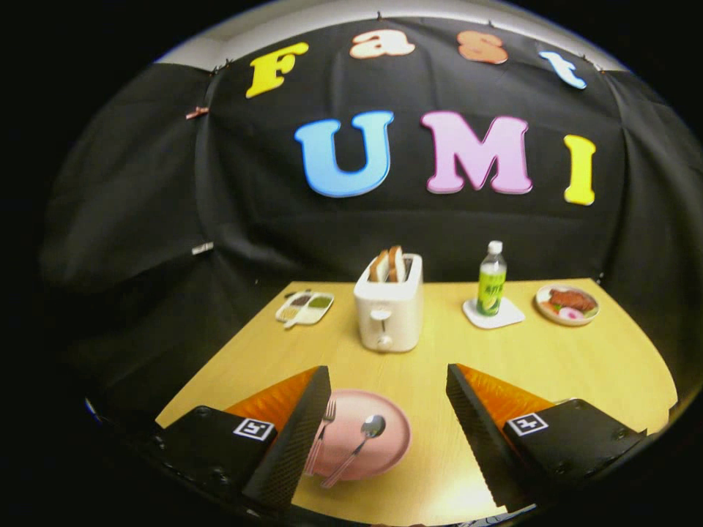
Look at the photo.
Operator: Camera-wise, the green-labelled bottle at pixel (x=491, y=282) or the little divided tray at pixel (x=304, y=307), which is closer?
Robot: The green-labelled bottle
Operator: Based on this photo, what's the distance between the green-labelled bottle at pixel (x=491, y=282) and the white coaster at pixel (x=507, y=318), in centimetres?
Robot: ~13.1 centimeters
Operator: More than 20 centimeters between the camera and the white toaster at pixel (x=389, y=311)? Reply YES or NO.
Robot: YES
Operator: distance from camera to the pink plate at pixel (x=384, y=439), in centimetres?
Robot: ~26.7 centimeters
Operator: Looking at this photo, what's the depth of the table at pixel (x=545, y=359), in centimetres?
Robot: ~33.2 centimeters
